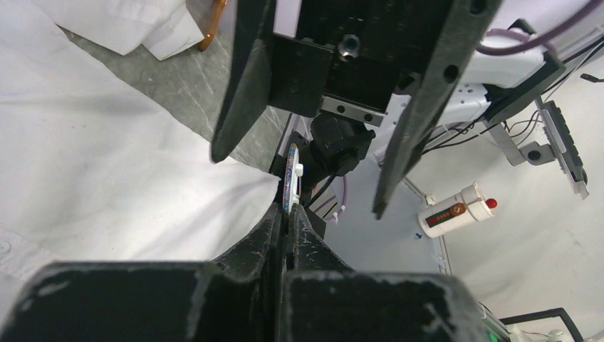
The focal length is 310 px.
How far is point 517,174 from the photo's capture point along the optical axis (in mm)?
1032

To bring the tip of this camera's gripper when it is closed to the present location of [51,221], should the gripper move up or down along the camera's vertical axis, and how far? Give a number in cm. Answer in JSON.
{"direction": "down", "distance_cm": 2.3}

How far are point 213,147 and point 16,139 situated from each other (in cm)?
23.3

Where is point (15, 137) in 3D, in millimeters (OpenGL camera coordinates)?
(-252, 31, -268)

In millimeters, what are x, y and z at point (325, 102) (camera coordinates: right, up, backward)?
(17, 50, -218)

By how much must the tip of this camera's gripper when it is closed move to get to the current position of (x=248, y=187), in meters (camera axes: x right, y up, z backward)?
(-0.062, -0.001, -0.254)

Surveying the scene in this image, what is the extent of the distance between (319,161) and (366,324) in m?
0.44

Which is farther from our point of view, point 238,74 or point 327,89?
point 327,89

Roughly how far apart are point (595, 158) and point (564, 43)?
0.60 meters

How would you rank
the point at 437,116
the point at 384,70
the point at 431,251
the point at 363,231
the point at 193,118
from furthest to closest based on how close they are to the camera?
1. the point at 431,251
2. the point at 363,231
3. the point at 193,118
4. the point at 384,70
5. the point at 437,116

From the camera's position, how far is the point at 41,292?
3.2 cm

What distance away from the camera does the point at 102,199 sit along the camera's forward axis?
0.955ft

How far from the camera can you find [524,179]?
1049 millimetres

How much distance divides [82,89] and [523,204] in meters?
1.35

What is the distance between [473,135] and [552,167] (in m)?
0.51

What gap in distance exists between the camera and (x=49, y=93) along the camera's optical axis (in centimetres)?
30.6

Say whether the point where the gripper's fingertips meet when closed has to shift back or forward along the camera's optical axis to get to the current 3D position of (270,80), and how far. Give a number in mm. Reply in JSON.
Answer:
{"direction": "forward", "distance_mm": 58}

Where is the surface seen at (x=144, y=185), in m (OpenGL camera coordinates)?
(-0.167, -0.014, -0.326)

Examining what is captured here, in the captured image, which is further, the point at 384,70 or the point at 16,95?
the point at 16,95

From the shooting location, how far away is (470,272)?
4.908 ft

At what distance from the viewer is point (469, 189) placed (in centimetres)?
72.5

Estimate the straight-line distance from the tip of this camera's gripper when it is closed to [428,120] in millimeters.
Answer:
83

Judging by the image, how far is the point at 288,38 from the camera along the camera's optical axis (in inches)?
7.57

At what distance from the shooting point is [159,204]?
1.072ft

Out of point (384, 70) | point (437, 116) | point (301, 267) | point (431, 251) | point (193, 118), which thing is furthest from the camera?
point (431, 251)

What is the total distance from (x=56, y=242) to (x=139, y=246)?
6.4 centimetres

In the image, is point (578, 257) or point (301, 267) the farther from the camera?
point (578, 257)
